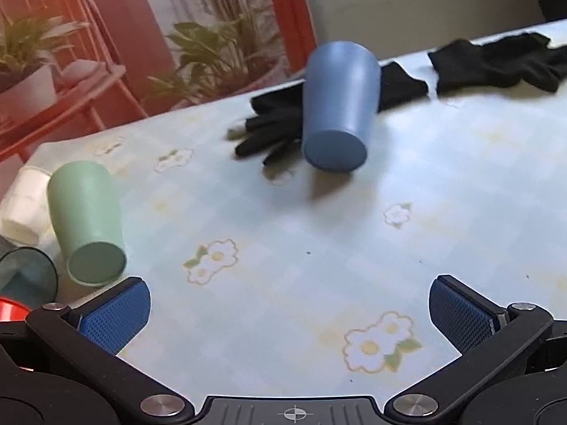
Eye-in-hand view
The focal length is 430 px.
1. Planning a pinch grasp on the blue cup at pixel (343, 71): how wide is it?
roughly 0.061m
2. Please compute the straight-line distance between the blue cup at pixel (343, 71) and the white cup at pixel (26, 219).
roughly 0.338m
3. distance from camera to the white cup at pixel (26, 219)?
roughly 0.376m
